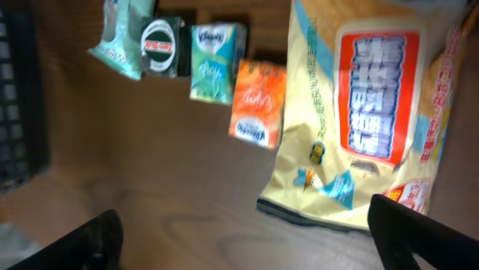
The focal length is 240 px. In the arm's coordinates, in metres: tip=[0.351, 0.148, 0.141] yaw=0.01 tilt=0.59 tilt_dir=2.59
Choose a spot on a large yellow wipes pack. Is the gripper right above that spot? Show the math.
Large yellow wipes pack: pixel (376, 49)
Going straight down, the gripper lands at: (308, 162)
Offset right in the image ≈ 0.043 m
Offset up in the image ≈ 0.079 m
Image right, in the arm's axes = (cos(yaw), sin(yaw)) = (cos(0.01), sin(0.01)) = (1.000, 0.010)
Image up, in the arm's axes = (-sin(yaw), cos(yaw)) = (-0.010, 1.000)
Move = offset right × image right + offset up × image up = 0.043 × (1.000, 0.010) + 0.079 × (-0.010, 1.000) = (0.042, 0.079) m
New position = tip + move = (0.351, 0.148) + (0.042, 0.079) = (0.393, 0.227) m
Length of the move = √(0.042² + 0.079²) = 0.089 m
Lined up (within 0.02 m)? 0.089 ≥ 0.02, so no
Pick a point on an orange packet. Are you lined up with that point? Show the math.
Orange packet: pixel (260, 90)
Going straight down, the gripper lands at: (308, 162)
Offset right in the image ≈ -0.044 m
Offset up in the image ≈ 0.057 m
Image right, in the arm's axes = (cos(yaw), sin(yaw)) = (cos(0.01), sin(0.01)) = (1.000, 0.010)
Image up, in the arm's axes = (-sin(yaw), cos(yaw)) = (-0.010, 1.000)
Move = offset right × image right + offset up × image up = -0.044 × (1.000, 0.010) + 0.057 × (-0.010, 1.000) = (-0.045, 0.057) m
New position = tip + move = (0.351, 0.148) + (-0.045, 0.057) = (0.306, 0.205) m
Length of the move = √((-0.045)² + 0.057²) = 0.073 m
Lined up (within 0.02 m)? 0.073 ≥ 0.02, so no
